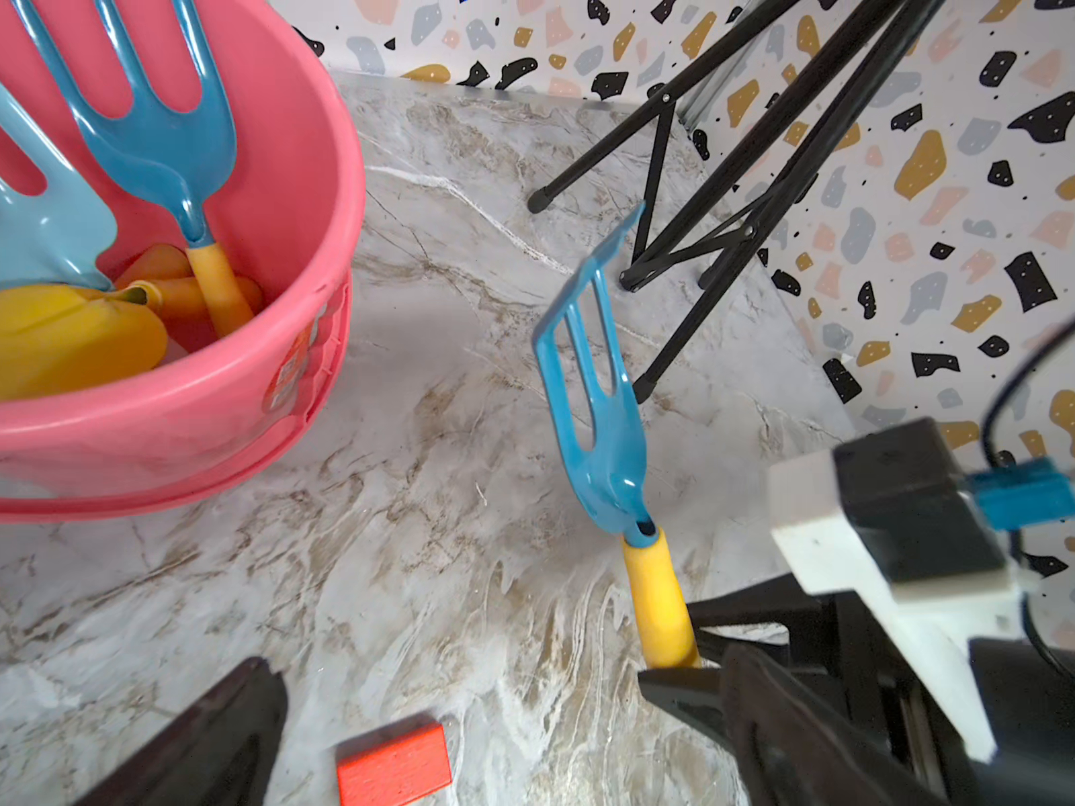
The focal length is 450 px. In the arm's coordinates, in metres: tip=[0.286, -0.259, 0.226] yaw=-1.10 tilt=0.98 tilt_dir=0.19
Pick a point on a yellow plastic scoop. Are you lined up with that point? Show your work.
Yellow plastic scoop: at (25, 342)
Spot straight below the gripper: (368, 662)
Gap right in the image ≈ -0.148 m
Gap up in the image ≈ 0.098 m
Image right, in the arm's axes = (cos(yaw), sin(yaw)) = (cos(-1.10), sin(-1.10)) = (0.454, -0.891)
Image up, in the arm's axes = (-sin(yaw), cos(yaw)) = (0.891, 0.454)
Move = gap right * image right + gap up * image up = -0.148 * (0.454, -0.891) + 0.098 * (0.891, 0.454) = (0.020, 0.176) m
New position = tip + move = (0.286, -0.259) + (0.020, 0.176) = (0.306, -0.083) m
Distance to move = sqrt(0.020^2 + 0.176^2) = 0.177 m
Lined up (within 0.02 m)? 0.177 >= 0.02, so no
